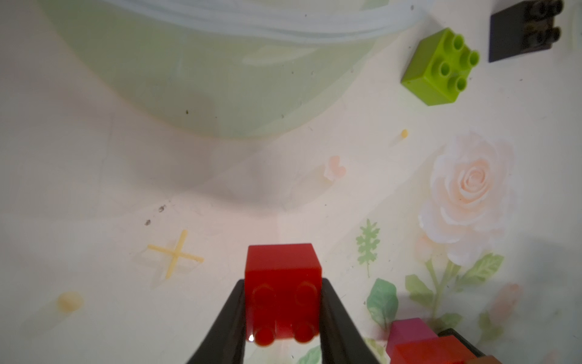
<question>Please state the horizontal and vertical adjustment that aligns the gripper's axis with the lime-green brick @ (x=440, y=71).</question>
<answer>10.3 cm to the right / 8.5 cm up</answer>
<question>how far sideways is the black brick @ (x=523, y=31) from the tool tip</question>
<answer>16.7 cm to the right</answer>
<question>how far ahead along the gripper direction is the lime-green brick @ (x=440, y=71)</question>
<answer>8.7 cm</answer>
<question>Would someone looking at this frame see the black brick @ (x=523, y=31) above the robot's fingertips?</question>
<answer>yes</answer>
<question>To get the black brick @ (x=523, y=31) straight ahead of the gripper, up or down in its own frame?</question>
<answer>up</answer>
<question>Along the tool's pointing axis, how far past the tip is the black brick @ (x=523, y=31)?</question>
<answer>10.7 cm</answer>
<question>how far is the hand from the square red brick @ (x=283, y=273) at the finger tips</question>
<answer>2.4 cm</answer>
